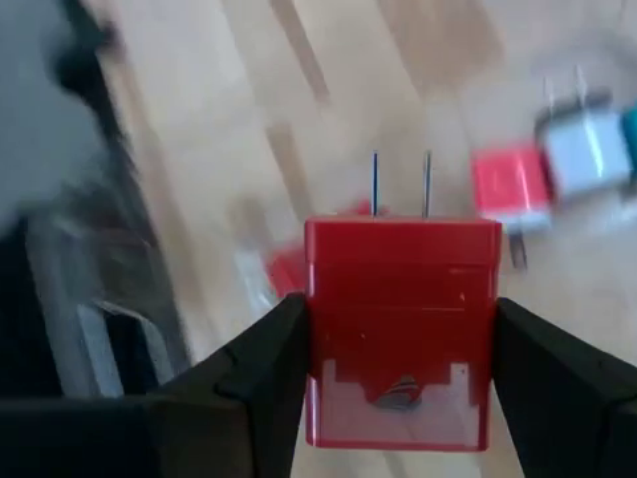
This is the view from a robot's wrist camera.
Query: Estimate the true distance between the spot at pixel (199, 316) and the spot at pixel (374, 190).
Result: Around 13.5 cm
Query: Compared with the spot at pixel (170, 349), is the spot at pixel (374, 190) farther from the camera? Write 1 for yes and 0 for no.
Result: 0
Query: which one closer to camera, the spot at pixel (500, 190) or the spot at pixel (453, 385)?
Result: The spot at pixel (453, 385)
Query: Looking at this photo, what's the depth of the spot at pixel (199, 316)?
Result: Around 27.5 cm
